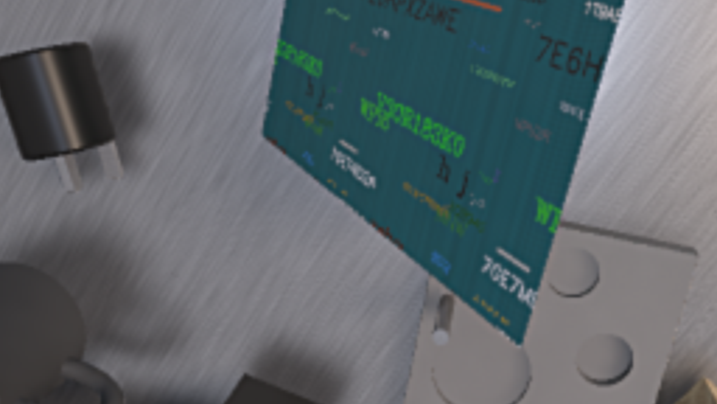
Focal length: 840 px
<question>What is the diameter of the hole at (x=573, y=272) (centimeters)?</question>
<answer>2.4</answer>
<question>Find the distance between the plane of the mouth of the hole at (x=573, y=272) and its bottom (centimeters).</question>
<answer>0.4</answer>
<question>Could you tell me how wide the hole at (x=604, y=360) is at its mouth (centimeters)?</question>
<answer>2.6</answer>
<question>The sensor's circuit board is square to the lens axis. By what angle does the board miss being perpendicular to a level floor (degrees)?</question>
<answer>73</answer>
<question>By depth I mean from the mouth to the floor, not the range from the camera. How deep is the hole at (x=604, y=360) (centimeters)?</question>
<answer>0.6</answer>
